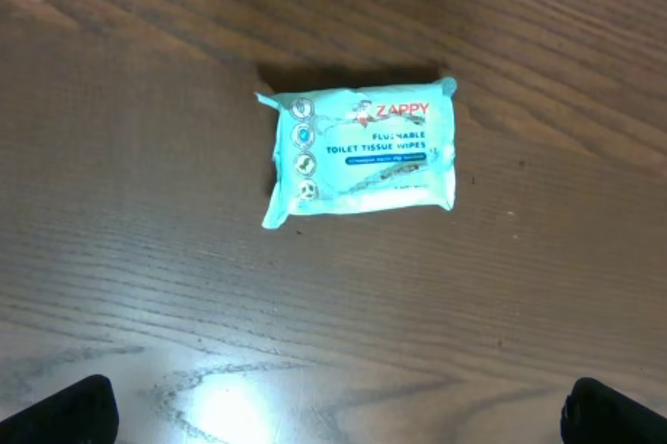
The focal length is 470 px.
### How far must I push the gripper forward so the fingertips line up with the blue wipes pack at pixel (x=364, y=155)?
197 mm.

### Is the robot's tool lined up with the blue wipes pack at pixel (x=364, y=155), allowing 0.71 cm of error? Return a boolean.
False

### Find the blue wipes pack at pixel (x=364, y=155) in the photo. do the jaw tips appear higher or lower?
Lower.

